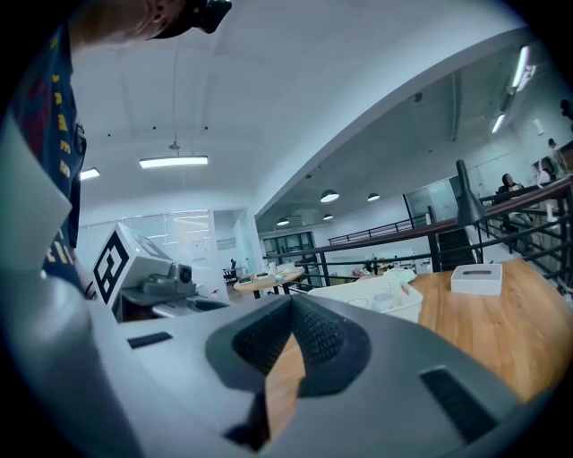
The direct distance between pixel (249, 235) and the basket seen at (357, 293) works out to 3.28 metres.
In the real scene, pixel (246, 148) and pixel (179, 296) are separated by 3.48 metres, point to point.
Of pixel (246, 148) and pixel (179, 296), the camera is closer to pixel (179, 296).
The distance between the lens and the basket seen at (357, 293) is 0.49 metres.
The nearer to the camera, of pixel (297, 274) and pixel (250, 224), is pixel (297, 274).
